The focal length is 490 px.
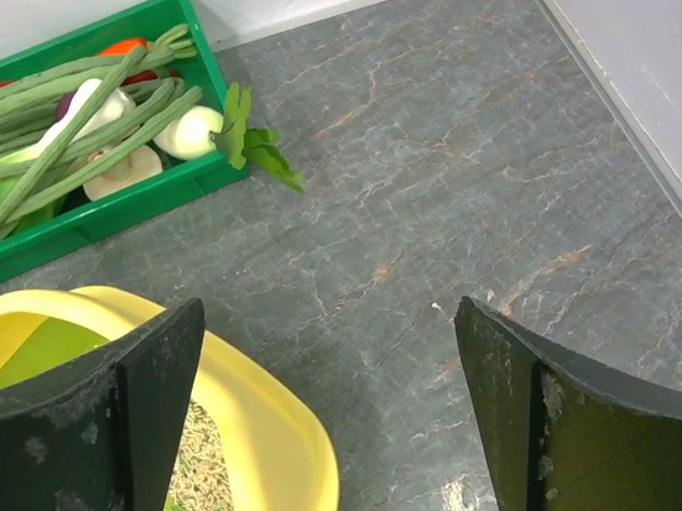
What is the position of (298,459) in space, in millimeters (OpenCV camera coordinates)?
(-25, 121, 287)

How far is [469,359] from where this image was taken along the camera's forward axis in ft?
0.458

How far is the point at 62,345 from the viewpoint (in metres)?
0.388

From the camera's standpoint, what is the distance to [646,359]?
385mm

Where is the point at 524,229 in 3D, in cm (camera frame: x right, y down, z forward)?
(16.6, -2.4, 44.0)

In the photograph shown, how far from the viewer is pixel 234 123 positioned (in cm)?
39.4

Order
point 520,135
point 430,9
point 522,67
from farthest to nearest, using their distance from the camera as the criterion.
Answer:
point 430,9 → point 522,67 → point 520,135

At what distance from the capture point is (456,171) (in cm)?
47.2

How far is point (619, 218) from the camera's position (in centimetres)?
43.4

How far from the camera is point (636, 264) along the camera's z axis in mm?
416

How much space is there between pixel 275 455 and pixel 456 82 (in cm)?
41.9

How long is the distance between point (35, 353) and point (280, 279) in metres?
0.206

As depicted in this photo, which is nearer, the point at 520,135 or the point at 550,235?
the point at 550,235

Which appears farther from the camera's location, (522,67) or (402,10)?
(402,10)

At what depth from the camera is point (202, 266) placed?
46.2 centimetres

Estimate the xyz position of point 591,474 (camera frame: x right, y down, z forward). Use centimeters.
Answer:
(3.9, 3.4, 7.6)

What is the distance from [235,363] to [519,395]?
0.242 meters

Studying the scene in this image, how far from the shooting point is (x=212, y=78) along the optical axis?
0.472m

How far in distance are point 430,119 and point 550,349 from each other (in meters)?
0.431

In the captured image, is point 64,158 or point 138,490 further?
point 64,158

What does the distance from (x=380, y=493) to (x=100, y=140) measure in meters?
0.370

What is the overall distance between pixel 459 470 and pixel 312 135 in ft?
1.130

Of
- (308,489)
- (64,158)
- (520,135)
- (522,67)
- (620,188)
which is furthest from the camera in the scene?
(522,67)
